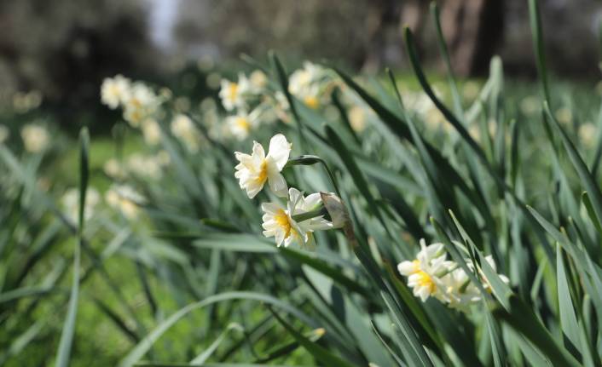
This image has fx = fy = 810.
Checking: how far is the narcissus cluster @ (280,212) from the white petal @ (279,150)? Report lengths in metres. -> 0.038 m.
Say how much deeper the spot at pixel (441,197) sits than the narcissus cluster @ (280,212). Report lengths in metres. -> 0.139 m.
What depth would a depth sensor at the camera report for the yellow-centered white bloom @ (288,224)? Report lengths in metres. -> 0.455 m.
Estimate the true distance between the yellow-centered white bloom @ (288,224) and the spot at pixel (402,222). Report lengths in metres. -> 0.212 m.
Quick one: the spot at pixel (449,204) nearer the lens than the white petal @ (279,150)? Yes or no? -> No.
